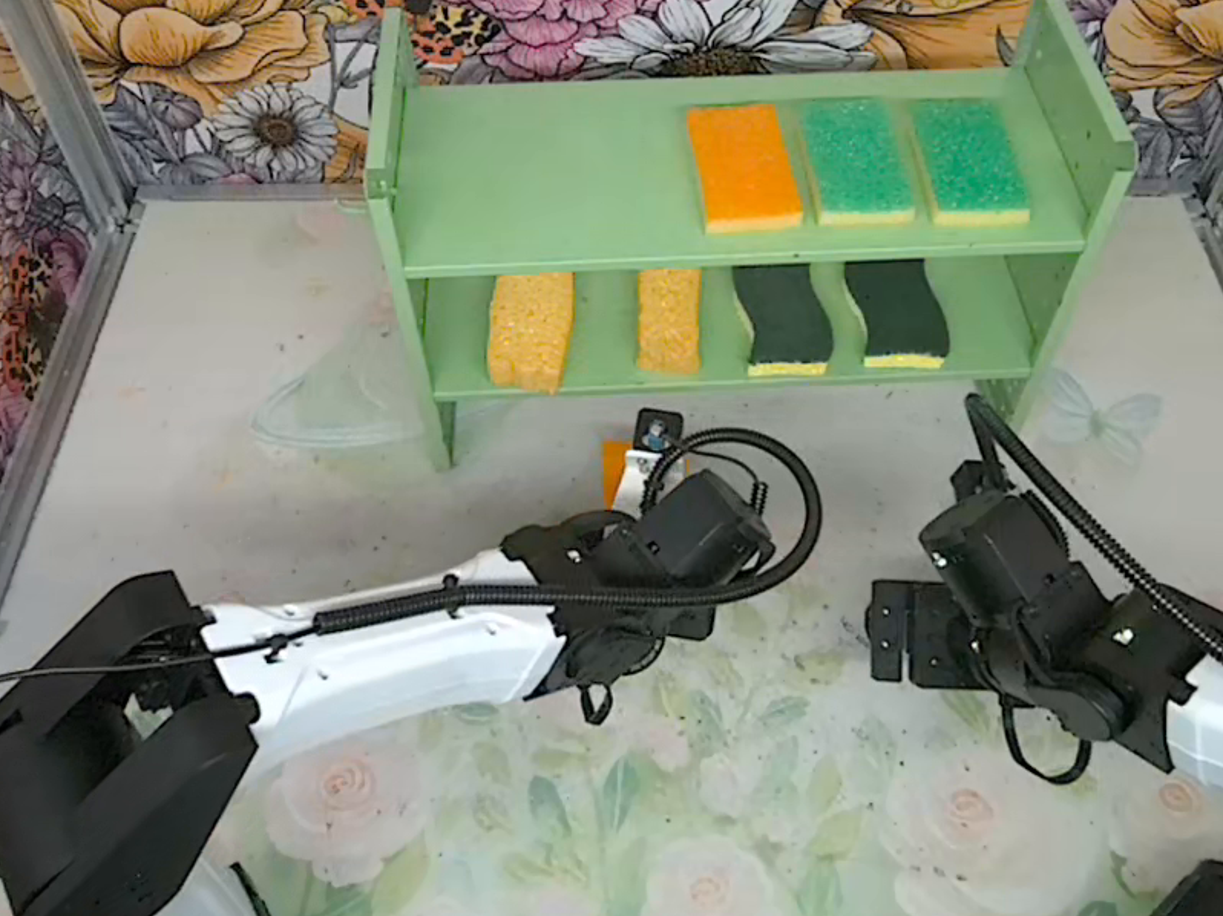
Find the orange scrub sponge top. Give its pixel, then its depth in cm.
(748, 183), 84.2 cm
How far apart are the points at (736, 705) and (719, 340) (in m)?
0.285
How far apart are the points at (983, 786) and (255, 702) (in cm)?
59.6
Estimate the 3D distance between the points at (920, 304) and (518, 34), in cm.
47.4
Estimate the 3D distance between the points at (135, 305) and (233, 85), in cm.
24.4
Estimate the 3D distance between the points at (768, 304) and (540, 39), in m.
0.380
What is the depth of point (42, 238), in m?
1.155
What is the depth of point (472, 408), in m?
1.070
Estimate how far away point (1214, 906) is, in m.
0.664
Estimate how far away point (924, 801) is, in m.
0.844
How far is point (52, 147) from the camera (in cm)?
117.9
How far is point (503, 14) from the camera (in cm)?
112.3
